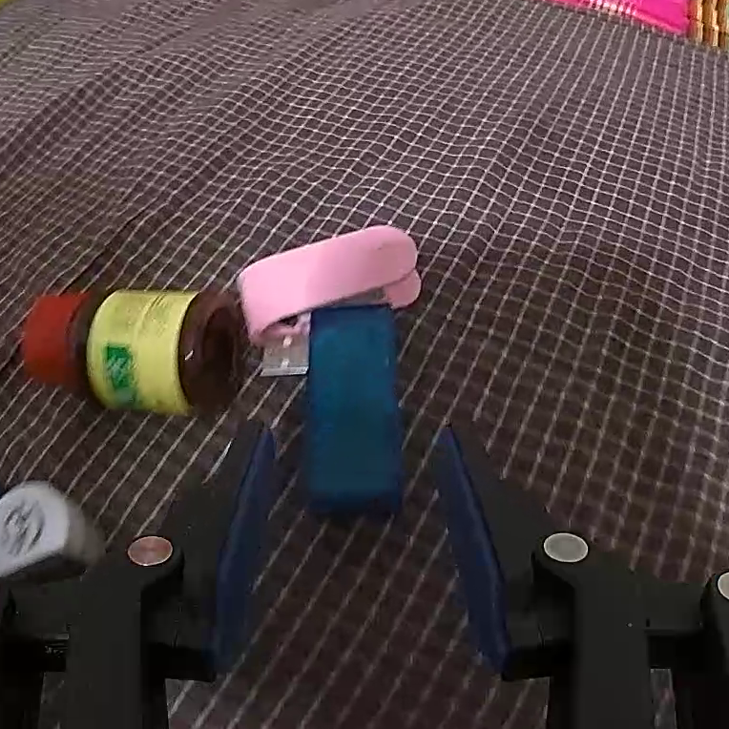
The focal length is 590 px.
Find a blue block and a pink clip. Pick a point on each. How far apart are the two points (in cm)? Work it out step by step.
Blue block: pixel (352, 414), depth ≈ 12.1 cm
Pink clip: pixel (331, 281), depth ≈ 13.7 cm
Gap in the image plane ≈ 2.9 cm
Depth gap = 13.7 − 12.1 = 1.6 cm
Straight-line distance = √(gap in the image plane² + depth gap²) = √(2.9² + 1.6²) = 3.3 cm
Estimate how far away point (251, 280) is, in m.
0.137
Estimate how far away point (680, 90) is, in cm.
21.4
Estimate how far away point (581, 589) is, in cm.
6.5
